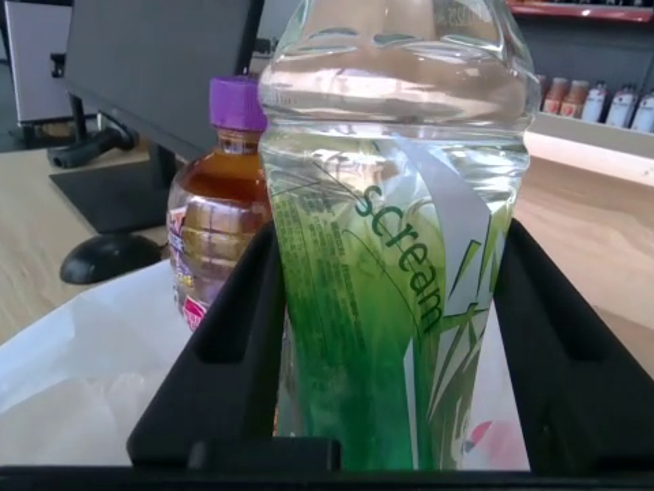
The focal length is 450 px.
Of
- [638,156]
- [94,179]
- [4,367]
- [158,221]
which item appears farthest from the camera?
[94,179]

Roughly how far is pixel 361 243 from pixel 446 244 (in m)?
0.017

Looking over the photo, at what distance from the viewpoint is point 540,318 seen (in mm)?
83

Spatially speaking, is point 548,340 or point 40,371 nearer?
point 548,340

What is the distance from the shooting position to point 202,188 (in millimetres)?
165

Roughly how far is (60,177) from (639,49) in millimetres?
1929

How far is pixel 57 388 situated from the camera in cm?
21.8

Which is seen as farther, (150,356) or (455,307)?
(150,356)

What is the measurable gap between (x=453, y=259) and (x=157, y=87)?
50.4 cm

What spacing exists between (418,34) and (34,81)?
1.149 metres

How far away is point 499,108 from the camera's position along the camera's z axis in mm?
80

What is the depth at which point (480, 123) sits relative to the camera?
80 mm

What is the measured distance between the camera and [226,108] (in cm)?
16.0

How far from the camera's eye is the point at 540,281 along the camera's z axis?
0.300 ft

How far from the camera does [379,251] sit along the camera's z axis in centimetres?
8.7

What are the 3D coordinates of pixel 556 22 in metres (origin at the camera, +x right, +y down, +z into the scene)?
(0.943, -0.915, 1.767)

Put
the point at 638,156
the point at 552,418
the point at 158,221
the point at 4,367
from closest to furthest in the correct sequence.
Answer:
the point at 552,418, the point at 4,367, the point at 638,156, the point at 158,221

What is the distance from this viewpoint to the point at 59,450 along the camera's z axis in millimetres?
231

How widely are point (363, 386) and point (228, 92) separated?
0.112 meters

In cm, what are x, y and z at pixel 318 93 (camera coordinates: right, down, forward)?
(-0.2, -2.9, 8.6)

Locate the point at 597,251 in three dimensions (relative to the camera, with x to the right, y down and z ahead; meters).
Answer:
(0.274, 0.006, 0.434)

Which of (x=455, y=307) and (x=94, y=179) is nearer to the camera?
(x=455, y=307)

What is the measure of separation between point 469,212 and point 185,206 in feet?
0.367
